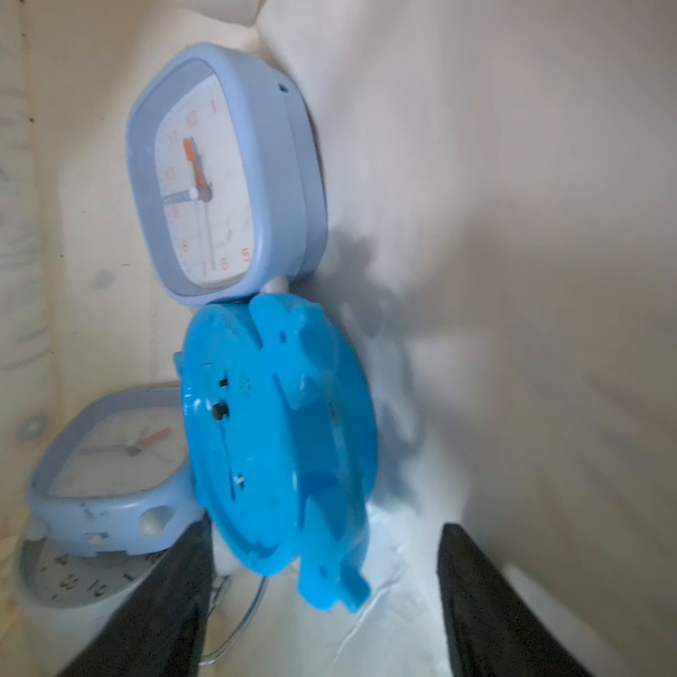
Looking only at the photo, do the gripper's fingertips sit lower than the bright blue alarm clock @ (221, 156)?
yes
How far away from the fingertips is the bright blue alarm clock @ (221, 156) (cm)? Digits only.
13
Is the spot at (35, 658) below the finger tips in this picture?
yes
